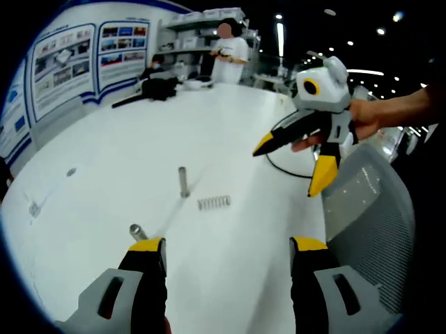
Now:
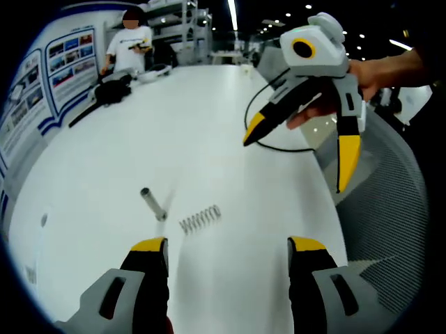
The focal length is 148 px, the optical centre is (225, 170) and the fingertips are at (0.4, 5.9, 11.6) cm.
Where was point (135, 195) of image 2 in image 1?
[166, 175]
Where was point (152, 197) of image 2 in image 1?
[185, 176]
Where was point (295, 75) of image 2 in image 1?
[304, 108]
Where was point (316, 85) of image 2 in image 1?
[320, 119]
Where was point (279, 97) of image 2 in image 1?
[288, 123]
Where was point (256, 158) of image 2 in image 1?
[265, 173]
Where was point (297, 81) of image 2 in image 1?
[305, 112]
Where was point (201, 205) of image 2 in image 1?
[217, 193]
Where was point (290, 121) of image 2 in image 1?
[295, 145]
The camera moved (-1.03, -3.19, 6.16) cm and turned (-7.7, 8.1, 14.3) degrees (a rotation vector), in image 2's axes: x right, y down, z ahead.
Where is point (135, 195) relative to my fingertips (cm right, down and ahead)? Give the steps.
Same point in image 1: (166, 175)
Lens distortion: too large to triangulate
Depth ≈ 19.6 cm
Right of the camera ≈ -13.9 cm
Down from the camera ≈ 4.0 cm
From the fingertips = (right, down, depth) - fingertips = (-13.9, 4.0, 19.6) - (0.4, 5.9, 11.6) = (-14.3, -1.9, 8.0) cm
Between the fingers? no
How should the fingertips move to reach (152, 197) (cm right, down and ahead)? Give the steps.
Same point in image 1: (185, 176)
Lens distortion: too large to triangulate
Depth ≈ 14.4 cm
Right of the camera ≈ -7.8 cm
Down from the camera ≈ 3.0 cm
From the fingertips = (right, down, depth) - fingertips = (-7.8, 3.0, 14.4) - (0.4, 5.9, 11.6) = (-8.2, -2.9, 2.8) cm
Between the fingers? no
